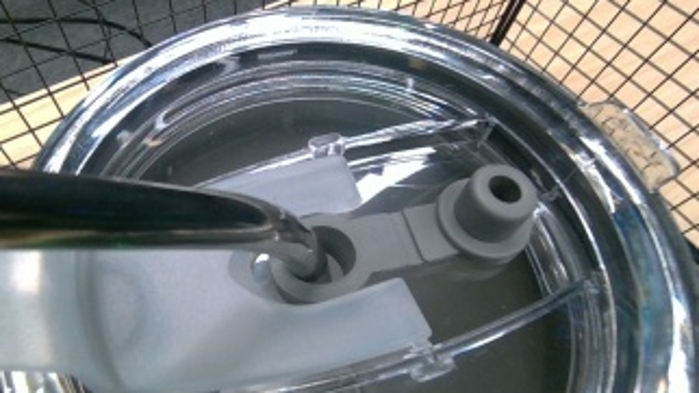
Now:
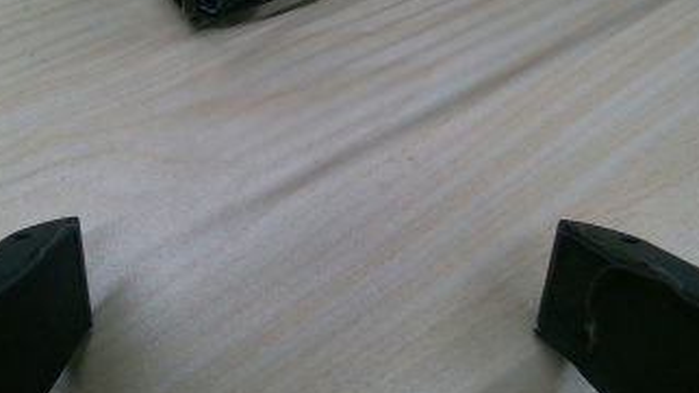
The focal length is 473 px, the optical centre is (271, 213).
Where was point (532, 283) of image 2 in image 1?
out of view
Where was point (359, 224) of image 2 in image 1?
out of view
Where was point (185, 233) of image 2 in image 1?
out of view
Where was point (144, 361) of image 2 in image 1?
out of view
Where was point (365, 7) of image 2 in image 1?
out of view
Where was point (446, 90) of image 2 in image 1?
out of view
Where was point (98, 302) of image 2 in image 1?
out of view
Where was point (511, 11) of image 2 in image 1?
out of view
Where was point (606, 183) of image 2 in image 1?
out of view
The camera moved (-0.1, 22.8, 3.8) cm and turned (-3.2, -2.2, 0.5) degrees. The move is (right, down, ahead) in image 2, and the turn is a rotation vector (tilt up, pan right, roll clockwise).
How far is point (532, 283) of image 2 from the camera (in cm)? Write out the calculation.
In image 1: out of view, so can't triangulate
Depth by eye ≈ 10.4 cm
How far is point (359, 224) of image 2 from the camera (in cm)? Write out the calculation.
In image 1: out of view, so can't triangulate
Depth by eye ≈ 11.1 cm
